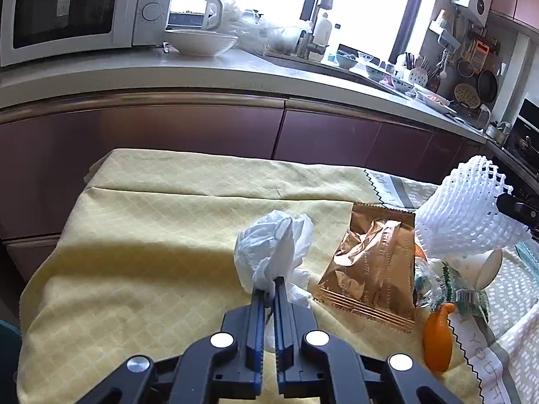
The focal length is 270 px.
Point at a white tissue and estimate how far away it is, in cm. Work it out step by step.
Position in the image: (272, 249)
Edge pixels: (234, 257), (303, 258)
Apparent size = sqrt((303 - 234)**2 + (258 - 257)**2) = 69 px
Real size ~ 3.5 cm
Distance from the camera = focal length * real size / apparent size = 270 * 3.5 / 69 = 13.7 cm
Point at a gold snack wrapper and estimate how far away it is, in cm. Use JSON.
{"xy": [367, 279], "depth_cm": 17.9}
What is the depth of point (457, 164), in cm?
112.1
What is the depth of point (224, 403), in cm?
13.2
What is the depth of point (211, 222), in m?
0.249
